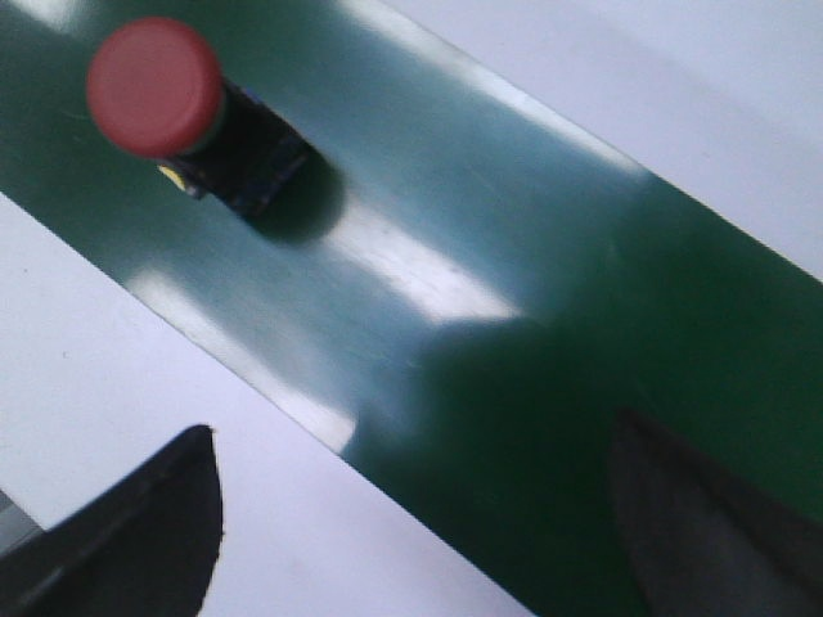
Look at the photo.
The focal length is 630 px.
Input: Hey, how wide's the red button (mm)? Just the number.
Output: 30
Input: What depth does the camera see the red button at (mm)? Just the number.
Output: 136
